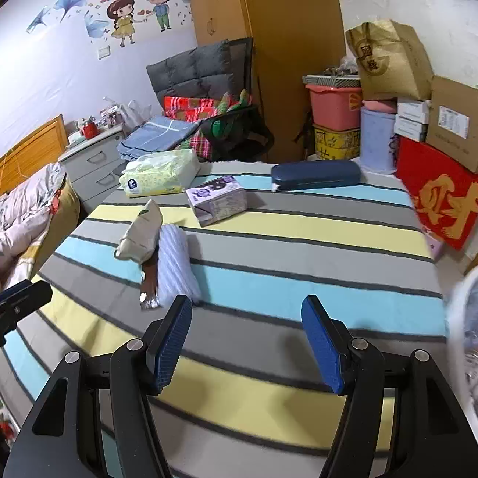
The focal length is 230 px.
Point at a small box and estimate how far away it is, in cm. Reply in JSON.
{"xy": [220, 198], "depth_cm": 27.8}
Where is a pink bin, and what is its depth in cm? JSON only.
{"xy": [336, 107], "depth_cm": 74.7}
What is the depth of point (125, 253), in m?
0.22
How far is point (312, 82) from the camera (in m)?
0.76
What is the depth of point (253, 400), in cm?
13.6
